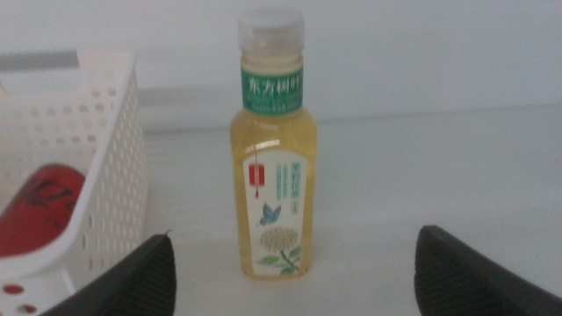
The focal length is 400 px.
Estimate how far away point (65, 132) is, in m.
0.393
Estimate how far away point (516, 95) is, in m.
0.578
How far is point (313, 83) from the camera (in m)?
0.525
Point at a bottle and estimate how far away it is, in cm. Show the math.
Location: (272, 125)
Endpoints: (231, 143), (316, 143)
Span in the image = 316 - 231 = 85 px
True span ≈ 5.6 cm
Depth = focal length · true span / span in the image = 400 · 5.6 / 85 = 26.4 cm
